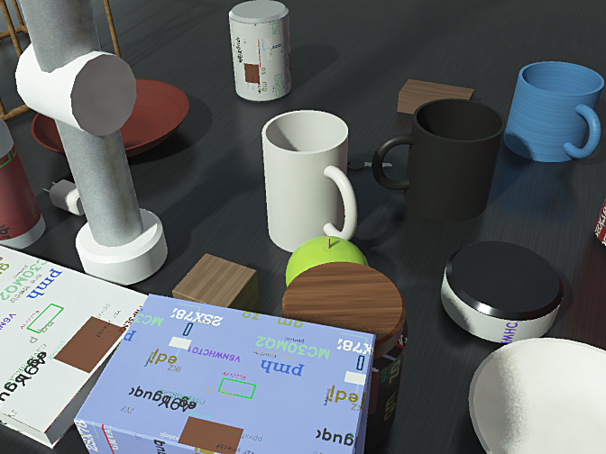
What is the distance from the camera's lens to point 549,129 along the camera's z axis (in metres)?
0.60

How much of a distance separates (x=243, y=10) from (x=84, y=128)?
37.9 cm

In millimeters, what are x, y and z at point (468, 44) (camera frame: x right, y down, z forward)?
(246, -272, 873)

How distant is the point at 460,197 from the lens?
53.3 centimetres

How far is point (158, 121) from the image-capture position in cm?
70.4

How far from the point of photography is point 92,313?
0.44 meters

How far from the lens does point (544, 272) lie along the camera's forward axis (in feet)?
1.47

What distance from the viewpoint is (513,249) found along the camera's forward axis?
0.47 meters

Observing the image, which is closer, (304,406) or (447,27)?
(304,406)

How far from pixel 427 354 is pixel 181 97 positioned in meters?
0.44

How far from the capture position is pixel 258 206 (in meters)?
0.57

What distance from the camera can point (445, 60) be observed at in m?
0.83

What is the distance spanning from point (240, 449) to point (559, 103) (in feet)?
1.70

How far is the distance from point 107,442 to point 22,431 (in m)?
0.23

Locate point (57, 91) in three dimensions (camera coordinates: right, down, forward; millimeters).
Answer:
(-165, -91, 375)

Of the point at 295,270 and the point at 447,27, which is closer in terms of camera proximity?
the point at 295,270
